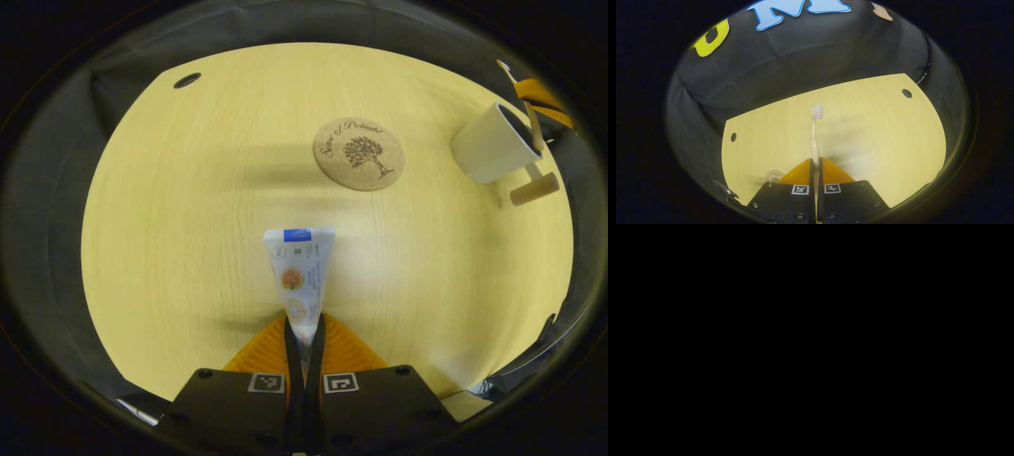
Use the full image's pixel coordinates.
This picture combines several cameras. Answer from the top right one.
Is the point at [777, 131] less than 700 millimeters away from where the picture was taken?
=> Yes.
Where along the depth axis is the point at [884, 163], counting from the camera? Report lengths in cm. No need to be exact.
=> About 20 centimeters.
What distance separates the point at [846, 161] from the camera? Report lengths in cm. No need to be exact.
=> About 24 centimeters.
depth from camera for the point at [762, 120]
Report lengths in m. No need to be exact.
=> About 0.40 meters.
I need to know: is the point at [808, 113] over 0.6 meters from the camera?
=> No.
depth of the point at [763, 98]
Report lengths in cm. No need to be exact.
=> About 52 centimeters.
